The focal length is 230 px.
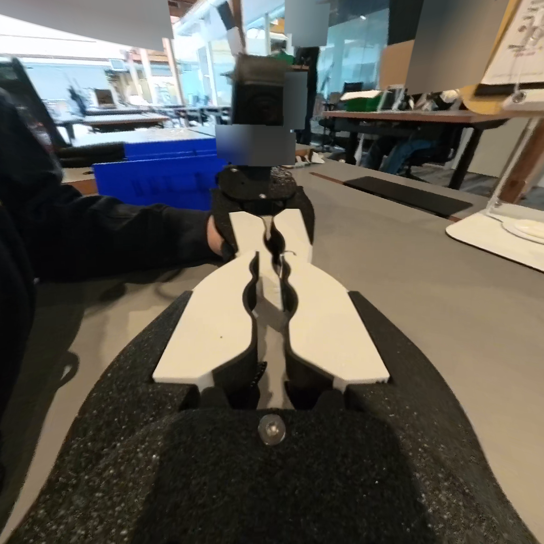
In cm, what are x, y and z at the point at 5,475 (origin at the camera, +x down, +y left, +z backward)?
(11.8, 15.4, -13.2)

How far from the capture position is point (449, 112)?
150.8 cm

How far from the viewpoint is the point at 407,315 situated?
0.224 meters

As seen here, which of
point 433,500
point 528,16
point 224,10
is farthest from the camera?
point 224,10

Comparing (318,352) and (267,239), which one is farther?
(267,239)

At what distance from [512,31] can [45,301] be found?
2.120 feet

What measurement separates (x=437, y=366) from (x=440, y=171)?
398.8 cm

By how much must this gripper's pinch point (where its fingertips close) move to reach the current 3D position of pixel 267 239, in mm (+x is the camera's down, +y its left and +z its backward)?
(-21, 4, -73)

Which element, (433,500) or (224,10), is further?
(224,10)

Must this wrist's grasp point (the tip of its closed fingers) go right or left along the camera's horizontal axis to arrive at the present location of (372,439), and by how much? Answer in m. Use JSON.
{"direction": "right", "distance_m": 0.021}

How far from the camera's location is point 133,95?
477.6cm

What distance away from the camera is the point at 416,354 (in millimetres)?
69

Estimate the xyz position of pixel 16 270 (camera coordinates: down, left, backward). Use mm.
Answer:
(-2, 211, -188)

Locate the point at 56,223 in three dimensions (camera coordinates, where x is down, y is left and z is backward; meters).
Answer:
(-0.053, 0.235, -0.249)

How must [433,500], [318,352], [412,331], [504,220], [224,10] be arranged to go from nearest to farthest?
[433,500]
[318,352]
[412,331]
[504,220]
[224,10]

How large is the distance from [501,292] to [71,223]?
476mm

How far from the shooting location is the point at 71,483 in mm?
44

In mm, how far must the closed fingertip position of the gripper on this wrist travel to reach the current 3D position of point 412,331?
157

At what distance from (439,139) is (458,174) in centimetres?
38.7

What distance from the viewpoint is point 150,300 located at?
0.812 feet

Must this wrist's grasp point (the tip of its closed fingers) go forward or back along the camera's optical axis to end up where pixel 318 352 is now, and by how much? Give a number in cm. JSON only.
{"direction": "back", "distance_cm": 7.3}

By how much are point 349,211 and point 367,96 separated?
202.6cm

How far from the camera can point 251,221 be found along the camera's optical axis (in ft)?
0.637

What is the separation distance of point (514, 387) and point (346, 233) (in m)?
0.249

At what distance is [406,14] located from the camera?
1390mm

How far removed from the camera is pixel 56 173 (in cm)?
26.2
